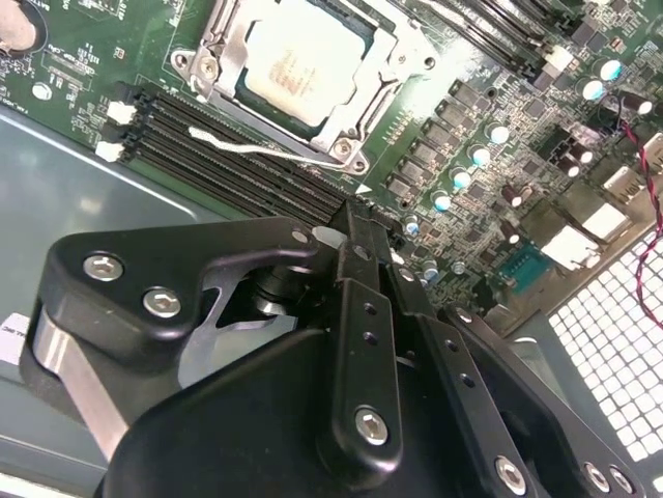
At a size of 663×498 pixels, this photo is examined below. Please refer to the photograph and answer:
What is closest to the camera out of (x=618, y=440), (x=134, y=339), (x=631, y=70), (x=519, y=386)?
(x=134, y=339)

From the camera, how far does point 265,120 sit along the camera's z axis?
0.191m

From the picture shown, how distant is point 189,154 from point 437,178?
12.4 cm

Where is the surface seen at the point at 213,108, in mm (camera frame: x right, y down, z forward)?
(-54, -65, 191)

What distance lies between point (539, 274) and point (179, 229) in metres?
0.198

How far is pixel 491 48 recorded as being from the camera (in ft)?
0.567

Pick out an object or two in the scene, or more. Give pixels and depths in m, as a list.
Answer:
- cover (342, 129): 0.191 m
- cpu (297, 60): 0.172 m

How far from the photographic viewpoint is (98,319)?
0.213ft

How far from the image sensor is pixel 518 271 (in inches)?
8.92

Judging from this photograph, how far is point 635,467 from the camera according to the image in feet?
0.473

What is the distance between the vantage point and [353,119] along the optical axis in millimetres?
187

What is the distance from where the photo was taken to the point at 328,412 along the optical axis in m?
0.063

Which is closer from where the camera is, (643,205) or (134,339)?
(134,339)

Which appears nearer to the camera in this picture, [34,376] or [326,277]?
[34,376]

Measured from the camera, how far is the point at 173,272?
0.253ft

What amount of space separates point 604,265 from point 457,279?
0.243 feet

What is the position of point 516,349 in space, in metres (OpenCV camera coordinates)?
(0.092, 0.050, 0.201)

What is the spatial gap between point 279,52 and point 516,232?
144mm
